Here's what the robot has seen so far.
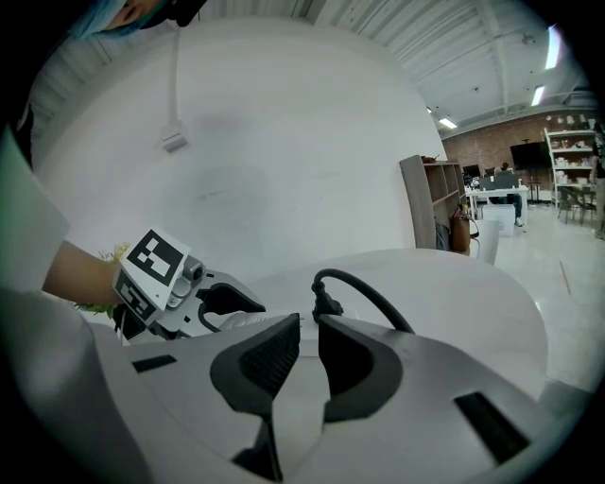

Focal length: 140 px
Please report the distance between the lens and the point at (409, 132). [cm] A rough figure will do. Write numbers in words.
seventy-three centimetres

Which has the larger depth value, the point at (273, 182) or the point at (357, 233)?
the point at (357, 233)

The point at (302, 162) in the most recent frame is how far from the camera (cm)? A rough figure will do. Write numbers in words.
fifty-two centimetres

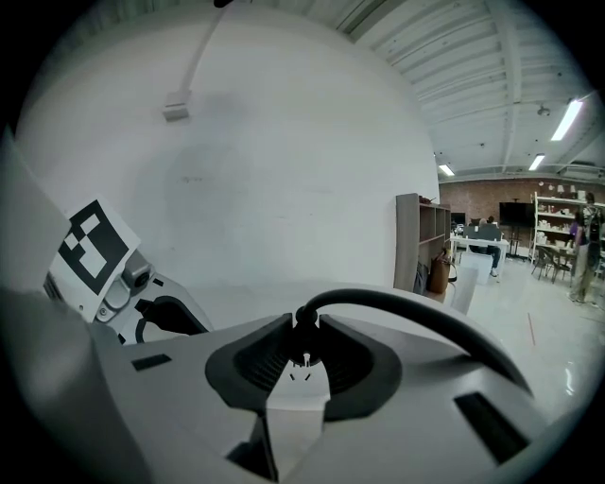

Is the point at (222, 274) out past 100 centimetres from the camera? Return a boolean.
false

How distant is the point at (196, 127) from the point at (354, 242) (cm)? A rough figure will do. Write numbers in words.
seventy-seven centimetres

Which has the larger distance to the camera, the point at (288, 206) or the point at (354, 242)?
the point at (354, 242)

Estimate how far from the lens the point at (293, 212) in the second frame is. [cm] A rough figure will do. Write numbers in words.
fifty centimetres

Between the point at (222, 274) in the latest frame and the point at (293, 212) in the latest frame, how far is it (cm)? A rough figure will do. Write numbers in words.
thirty-two centimetres

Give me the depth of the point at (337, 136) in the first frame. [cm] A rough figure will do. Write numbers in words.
fifty-six centimetres

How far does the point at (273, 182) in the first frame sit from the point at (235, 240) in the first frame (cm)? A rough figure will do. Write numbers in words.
twenty-five centimetres

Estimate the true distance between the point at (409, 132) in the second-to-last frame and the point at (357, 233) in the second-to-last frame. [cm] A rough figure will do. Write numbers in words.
eighty-nine centimetres

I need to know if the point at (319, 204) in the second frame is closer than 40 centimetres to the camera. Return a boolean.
false

